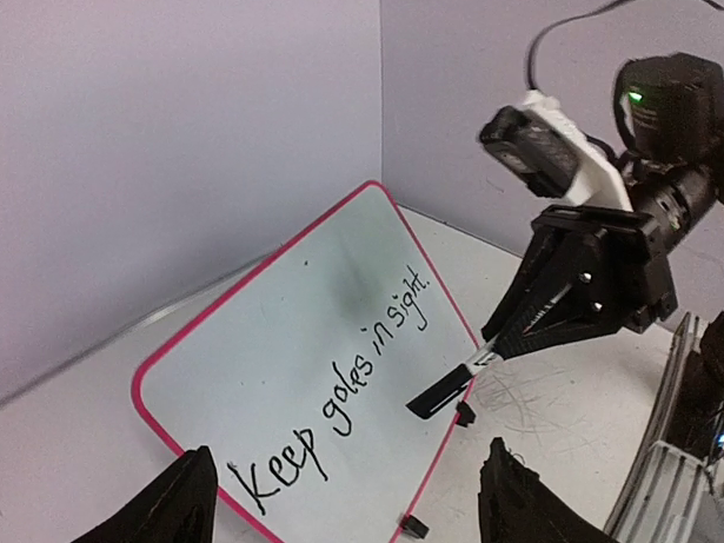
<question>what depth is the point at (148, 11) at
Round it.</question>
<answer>Roughly 43 cm.</answer>
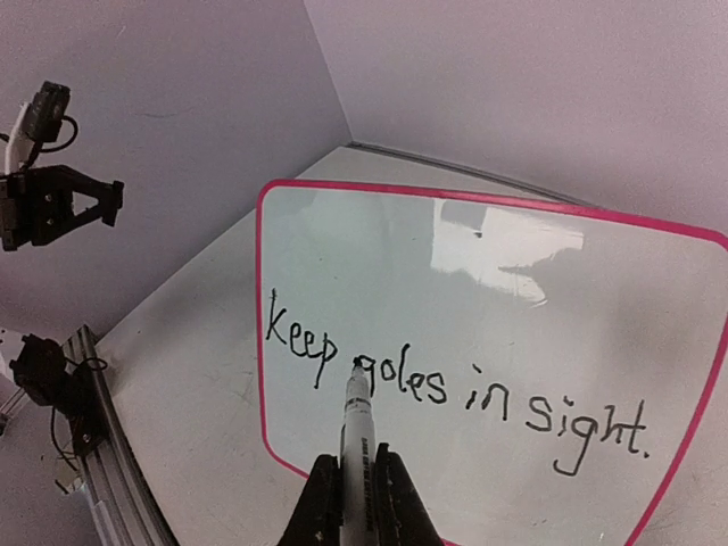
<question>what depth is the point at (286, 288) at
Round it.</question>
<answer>Roughly 32 cm.</answer>
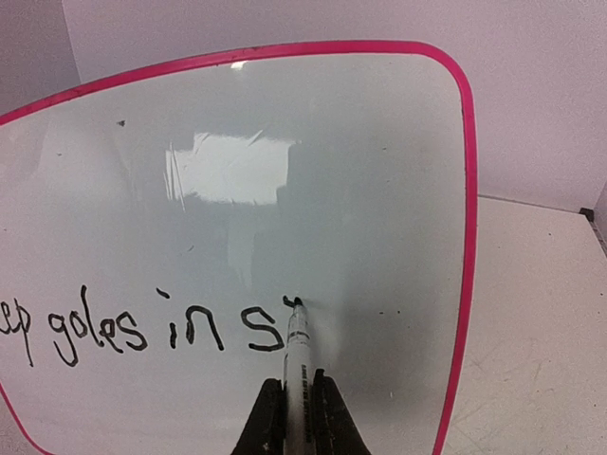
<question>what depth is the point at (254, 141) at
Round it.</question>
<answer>Roughly 13 cm.</answer>
